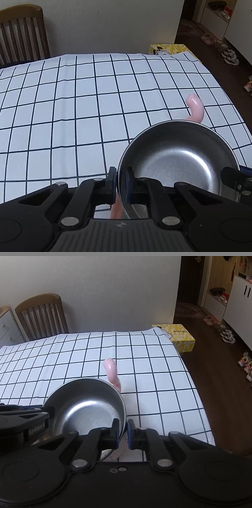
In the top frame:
Relative to the camera, the wooden slat-back chair @ (14, 37) sits at a depth of seventy-three centimetres.
The camera's distance to the surface at (135, 22) comes out to eighty-eight centimetres.
The image puts the surface at (57, 94) at a depth of twenty-nine centimetres.
Seen from the camera, the surface at (151, 96) lies at a depth of thirty centimetres.
The segment joining the wooden slat-back chair @ (14, 37) and the surface at (99, 51) has a length of fifty-three centimetres.
Of the surface at (133, 56) and the surface at (152, 25), the camera is farther from the surface at (152, 25).
Comparing how far the surface at (39, 134) and the surface at (99, 51) are from the camera, the nearer is the surface at (39, 134).
